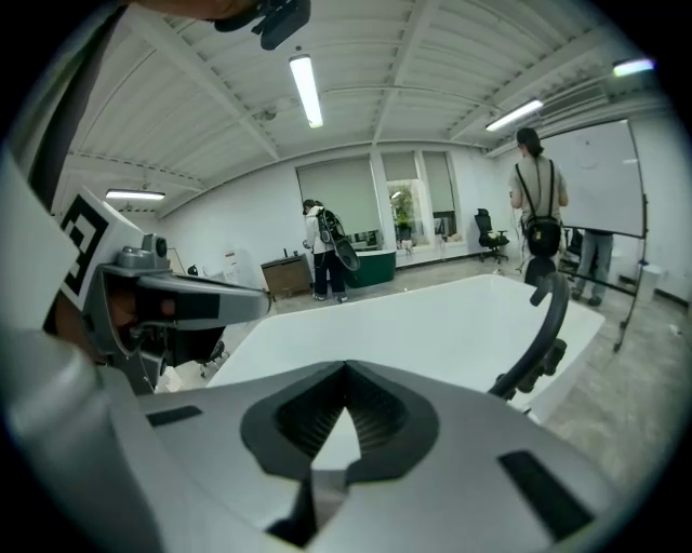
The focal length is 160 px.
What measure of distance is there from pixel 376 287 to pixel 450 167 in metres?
3.266

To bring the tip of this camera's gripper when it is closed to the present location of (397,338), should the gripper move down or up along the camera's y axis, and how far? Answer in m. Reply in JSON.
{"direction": "down", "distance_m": 0.268}

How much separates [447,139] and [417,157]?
77.8cm

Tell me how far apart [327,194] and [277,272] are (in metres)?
1.816

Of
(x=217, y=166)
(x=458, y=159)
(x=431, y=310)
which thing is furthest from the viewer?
(x=458, y=159)

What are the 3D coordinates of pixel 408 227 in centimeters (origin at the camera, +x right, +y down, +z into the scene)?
(131.2, -110.7, 336.8)

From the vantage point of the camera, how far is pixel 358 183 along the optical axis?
10.000ft

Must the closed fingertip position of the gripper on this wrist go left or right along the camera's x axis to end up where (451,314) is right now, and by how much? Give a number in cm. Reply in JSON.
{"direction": "right", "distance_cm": 58.0}

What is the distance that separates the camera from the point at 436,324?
0.810 metres

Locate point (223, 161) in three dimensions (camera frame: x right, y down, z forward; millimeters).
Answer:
(-2298, -2149, 2187)

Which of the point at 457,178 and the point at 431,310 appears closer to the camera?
the point at 431,310

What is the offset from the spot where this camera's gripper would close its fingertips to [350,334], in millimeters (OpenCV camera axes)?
(21, 235, 700)

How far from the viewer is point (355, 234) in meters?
3.345

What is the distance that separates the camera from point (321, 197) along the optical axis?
307.8 centimetres

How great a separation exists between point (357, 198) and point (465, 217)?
99.15 inches

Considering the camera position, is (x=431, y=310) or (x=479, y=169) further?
(x=479, y=169)

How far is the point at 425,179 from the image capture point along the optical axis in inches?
116.62

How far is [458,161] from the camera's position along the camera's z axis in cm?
283.7

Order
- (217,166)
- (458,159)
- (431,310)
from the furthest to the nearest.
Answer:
(458,159) > (217,166) > (431,310)

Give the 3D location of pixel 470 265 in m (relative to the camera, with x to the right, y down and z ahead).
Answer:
(2.517, -0.262, 2.891)

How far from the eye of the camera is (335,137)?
250.0 cm

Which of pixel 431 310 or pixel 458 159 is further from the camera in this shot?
pixel 458 159

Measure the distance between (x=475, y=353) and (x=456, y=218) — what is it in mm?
3594

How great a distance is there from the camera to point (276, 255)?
3.177 meters

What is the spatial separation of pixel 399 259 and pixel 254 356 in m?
3.211

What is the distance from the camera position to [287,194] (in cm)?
290.3

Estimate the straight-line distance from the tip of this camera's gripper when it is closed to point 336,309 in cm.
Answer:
71.2
